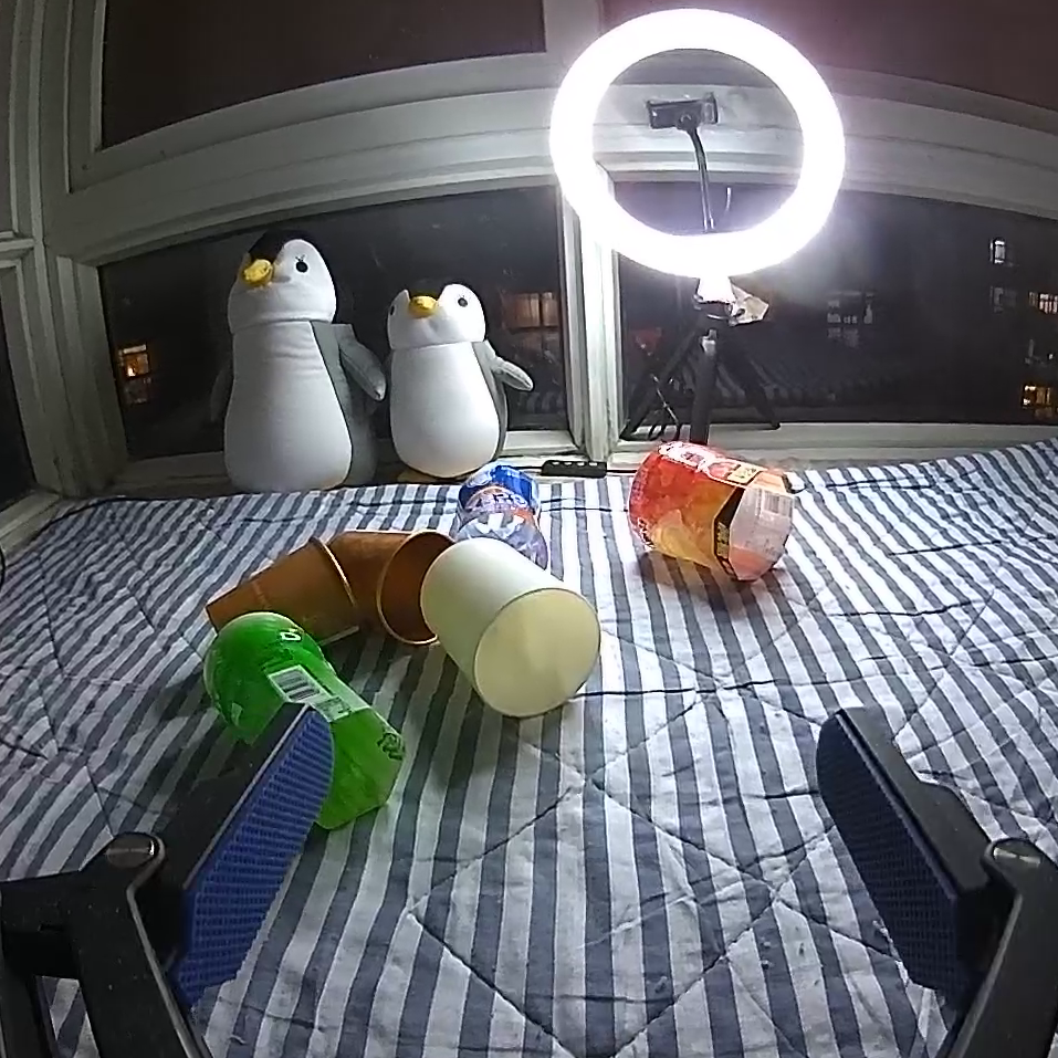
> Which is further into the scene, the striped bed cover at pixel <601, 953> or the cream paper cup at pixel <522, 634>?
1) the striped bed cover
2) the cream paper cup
2
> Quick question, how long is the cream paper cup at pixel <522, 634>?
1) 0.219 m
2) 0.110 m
2
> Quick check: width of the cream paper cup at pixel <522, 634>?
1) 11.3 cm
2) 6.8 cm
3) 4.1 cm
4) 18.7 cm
2
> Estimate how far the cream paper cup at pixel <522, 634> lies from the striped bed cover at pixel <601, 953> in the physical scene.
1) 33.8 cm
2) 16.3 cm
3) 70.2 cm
2
